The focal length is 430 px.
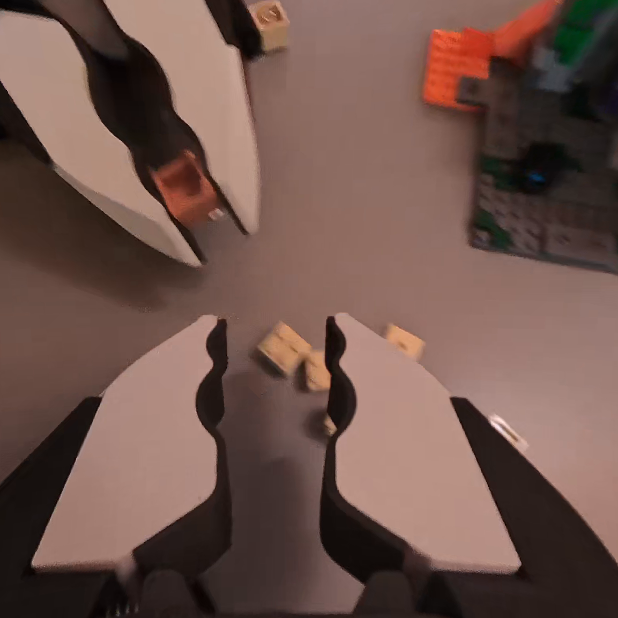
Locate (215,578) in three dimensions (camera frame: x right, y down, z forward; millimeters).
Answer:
(-37, 106, 157)

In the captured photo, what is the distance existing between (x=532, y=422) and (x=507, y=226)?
9.2 cm

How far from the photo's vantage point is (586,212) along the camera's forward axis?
0.227m

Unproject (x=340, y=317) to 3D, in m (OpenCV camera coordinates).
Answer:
(0.008, 0.004, 0.124)

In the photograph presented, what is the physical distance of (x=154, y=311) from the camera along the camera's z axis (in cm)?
19.3

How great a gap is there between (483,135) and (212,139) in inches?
6.38

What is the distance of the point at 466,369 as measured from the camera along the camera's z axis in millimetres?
198

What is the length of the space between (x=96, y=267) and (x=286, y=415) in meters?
0.113

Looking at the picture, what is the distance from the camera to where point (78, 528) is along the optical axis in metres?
0.061

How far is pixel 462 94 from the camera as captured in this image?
0.244m

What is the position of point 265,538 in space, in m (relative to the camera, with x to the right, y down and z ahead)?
(-0.018, 0.093, 0.164)

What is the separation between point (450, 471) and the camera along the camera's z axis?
7.6 centimetres

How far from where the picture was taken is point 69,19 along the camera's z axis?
15.6 cm

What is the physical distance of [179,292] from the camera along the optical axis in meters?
0.198

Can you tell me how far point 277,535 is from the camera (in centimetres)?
16.5

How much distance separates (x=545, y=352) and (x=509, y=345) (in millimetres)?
16
